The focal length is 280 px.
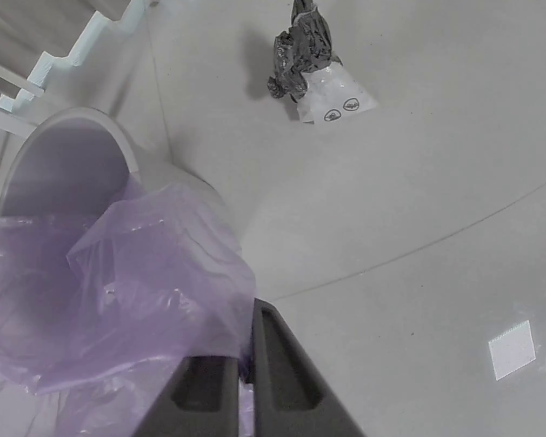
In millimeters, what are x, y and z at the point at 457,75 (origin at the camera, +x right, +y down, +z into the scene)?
(288, -201, 351)

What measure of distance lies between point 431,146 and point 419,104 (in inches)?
2.57

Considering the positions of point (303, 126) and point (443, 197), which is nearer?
point (443, 197)

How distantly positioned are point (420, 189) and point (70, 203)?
47.1cm

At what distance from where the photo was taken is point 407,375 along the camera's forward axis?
1.156ft

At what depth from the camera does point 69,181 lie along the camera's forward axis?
0.977 ft

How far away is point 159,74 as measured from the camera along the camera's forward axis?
0.48m

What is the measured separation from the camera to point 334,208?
0.39 m

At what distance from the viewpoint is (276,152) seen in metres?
0.41

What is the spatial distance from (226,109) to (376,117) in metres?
0.24

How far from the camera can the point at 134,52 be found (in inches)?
19.87

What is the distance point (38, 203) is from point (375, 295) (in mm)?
443

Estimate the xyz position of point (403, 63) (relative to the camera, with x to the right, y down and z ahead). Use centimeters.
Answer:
(20.9, -22.8, 37.2)

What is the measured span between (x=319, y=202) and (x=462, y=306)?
0.798 feet

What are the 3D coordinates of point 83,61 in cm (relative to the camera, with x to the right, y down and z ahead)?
(-49.3, -39.2, 54.9)

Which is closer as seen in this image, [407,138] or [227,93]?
[407,138]

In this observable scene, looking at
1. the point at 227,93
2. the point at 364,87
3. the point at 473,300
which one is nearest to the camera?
the point at 473,300

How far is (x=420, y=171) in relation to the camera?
0.36 meters

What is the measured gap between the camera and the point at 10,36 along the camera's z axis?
459 millimetres

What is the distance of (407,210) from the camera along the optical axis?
365 millimetres

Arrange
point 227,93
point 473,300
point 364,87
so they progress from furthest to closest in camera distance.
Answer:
point 227,93, point 364,87, point 473,300

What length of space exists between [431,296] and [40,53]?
109.4 centimetres

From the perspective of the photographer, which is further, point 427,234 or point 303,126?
point 303,126
